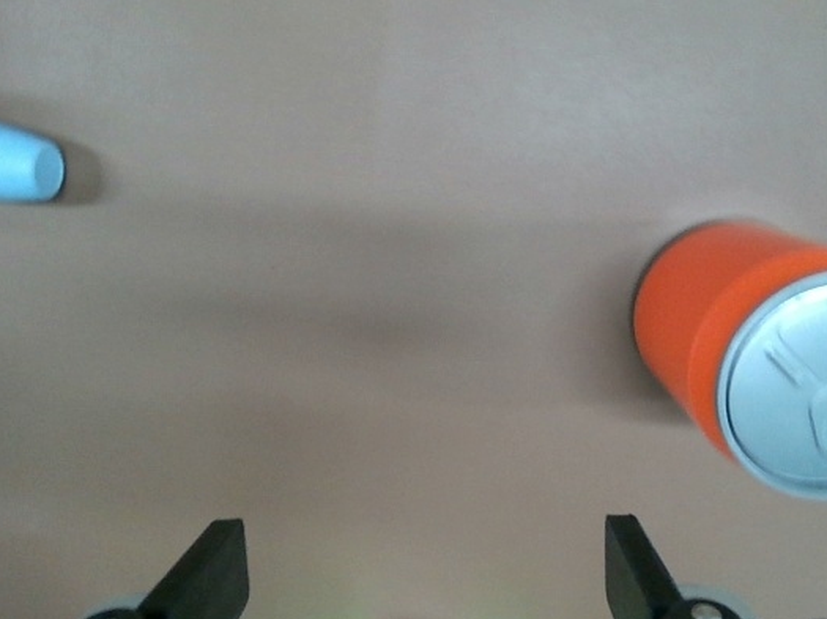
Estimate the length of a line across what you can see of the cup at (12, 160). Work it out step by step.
Real span ≈ 6.8 cm
Edges: (12, 126), (12, 202)
Span in pixels = 202 - 126 = 76 px
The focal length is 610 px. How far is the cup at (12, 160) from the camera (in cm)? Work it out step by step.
Distance = focal length * real span / span in pixels = 610 * 6.8 / 76 = 54.6 cm
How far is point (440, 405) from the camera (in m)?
0.64
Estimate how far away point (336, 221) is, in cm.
59.3
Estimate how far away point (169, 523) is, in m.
0.69
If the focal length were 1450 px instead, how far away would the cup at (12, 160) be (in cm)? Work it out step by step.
Distance = focal length * real span / span in pixels = 1450 * 6.8 / 76 = 129.7 cm
